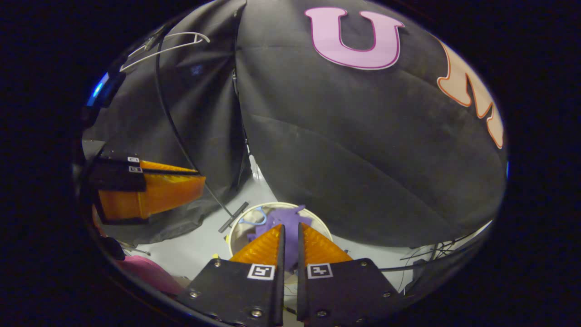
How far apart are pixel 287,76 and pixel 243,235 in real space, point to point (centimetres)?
66.0 centimetres.

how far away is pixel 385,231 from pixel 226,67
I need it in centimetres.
114.6 centimetres.

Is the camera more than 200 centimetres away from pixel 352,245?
No.

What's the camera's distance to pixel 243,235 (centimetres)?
45.3 centimetres.

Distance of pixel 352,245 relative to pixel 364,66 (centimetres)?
91.0 centimetres.

